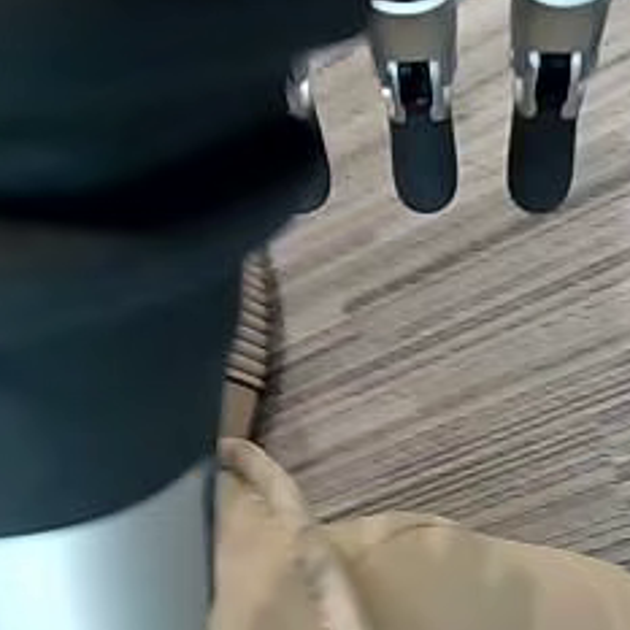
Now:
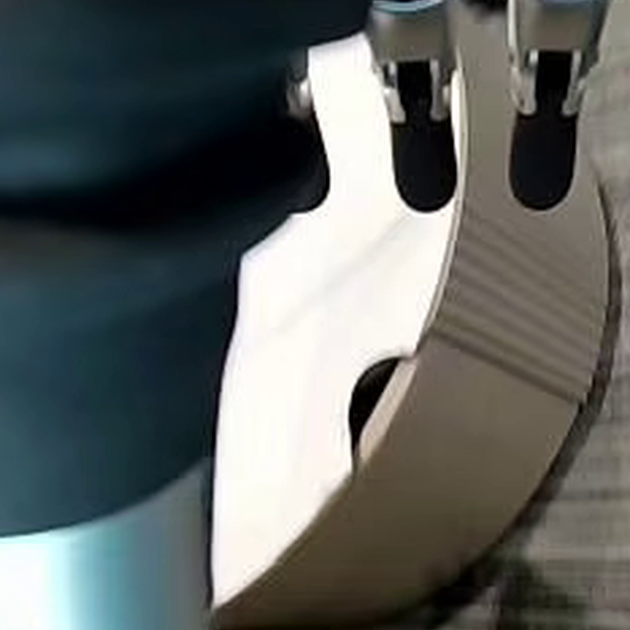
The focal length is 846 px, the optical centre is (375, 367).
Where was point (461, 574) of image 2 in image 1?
hidden
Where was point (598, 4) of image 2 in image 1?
on the gripper
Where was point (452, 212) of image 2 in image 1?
hidden
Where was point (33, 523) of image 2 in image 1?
on the gripper
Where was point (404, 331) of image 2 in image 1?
out of view
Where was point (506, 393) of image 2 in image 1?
hidden
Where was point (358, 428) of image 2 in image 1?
out of view
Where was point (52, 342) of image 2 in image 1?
on the gripper
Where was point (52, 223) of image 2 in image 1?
on the gripper
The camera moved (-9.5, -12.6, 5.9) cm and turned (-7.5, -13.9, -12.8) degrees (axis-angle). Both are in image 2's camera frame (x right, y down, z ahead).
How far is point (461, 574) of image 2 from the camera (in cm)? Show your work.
Same point in image 1: hidden, so can't triangulate
Depth ≈ 72.3 cm
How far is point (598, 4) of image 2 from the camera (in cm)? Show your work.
Same point in image 1: it moves with the camera, so can't triangulate
Depth ≈ 13.7 cm
